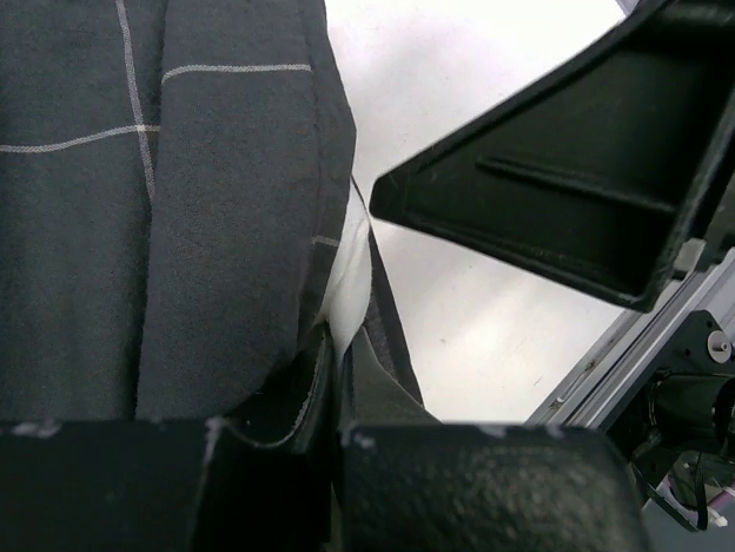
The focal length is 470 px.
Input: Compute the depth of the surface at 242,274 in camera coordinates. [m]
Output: Its depth is about 0.137 meters.
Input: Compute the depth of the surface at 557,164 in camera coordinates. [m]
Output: Its depth is about 0.117 meters.
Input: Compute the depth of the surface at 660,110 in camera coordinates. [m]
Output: Its depth is about 0.105 meters.
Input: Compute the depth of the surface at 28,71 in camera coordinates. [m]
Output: Its depth is about 0.175 meters.
